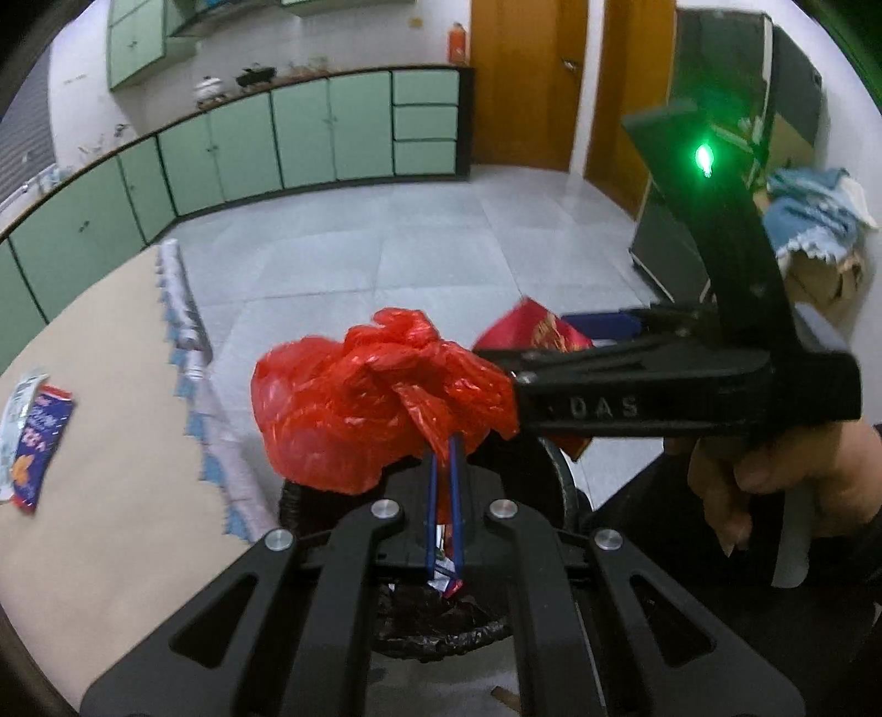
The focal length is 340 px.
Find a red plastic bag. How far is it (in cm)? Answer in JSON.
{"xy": [338, 412], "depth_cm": 11.2}
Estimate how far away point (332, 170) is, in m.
1.819
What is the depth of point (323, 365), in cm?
12.1
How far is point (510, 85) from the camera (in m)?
1.873
